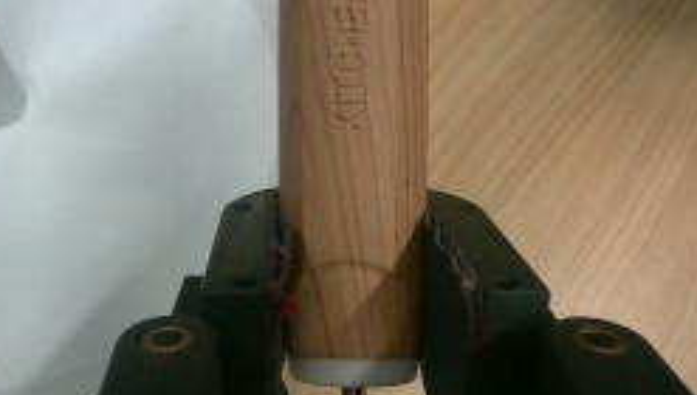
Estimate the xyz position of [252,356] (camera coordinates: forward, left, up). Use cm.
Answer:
(7.6, 1.2, -2.0)

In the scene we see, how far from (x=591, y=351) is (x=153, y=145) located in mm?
158

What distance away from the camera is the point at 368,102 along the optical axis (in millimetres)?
94

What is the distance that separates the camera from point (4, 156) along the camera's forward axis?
0.188 metres

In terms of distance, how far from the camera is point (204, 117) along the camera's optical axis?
0.203 m

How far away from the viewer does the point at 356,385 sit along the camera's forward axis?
9.4 centimetres

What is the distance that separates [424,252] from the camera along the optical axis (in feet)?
0.323

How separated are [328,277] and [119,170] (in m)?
0.122

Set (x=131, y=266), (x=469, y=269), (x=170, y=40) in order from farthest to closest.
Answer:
(x=170, y=40)
(x=131, y=266)
(x=469, y=269)

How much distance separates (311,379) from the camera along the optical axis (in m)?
0.095

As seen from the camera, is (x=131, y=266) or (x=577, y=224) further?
(x=577, y=224)

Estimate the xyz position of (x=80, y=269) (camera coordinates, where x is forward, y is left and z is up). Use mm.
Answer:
(178, 81, -22)

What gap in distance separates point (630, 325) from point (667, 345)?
0.042ft

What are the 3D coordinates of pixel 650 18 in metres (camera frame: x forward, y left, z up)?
(0.259, -0.119, 0.071)

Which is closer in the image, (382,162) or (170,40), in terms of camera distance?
(382,162)

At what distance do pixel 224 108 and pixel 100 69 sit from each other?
4.5cm

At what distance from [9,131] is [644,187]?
0.219m

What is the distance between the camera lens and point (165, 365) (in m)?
0.065

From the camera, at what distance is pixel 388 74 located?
3.75 inches

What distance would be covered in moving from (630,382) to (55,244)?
165mm

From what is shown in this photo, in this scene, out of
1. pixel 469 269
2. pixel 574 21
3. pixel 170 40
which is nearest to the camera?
pixel 469 269

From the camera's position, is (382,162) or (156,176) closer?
(382,162)

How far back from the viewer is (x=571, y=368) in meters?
0.069
